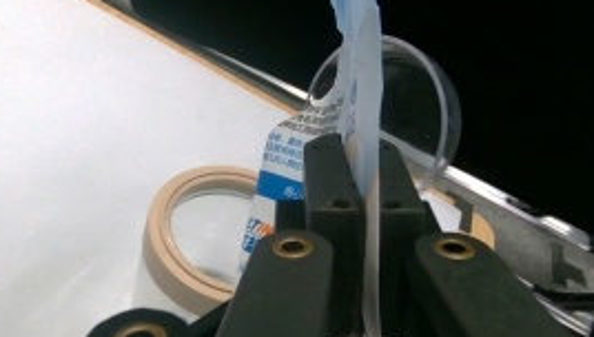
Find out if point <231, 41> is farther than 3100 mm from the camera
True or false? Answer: false
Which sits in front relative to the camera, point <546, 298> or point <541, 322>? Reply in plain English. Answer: Point <541, 322>, it seems.
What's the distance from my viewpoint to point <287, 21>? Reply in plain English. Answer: Looks like 1308 mm.
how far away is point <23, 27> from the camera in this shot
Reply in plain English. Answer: Somewhere near 425 mm.
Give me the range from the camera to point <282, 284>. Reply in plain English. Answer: Maybe 68 mm.
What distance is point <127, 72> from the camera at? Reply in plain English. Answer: It's 428 mm away.
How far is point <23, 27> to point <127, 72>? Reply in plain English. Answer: I get 95 mm.
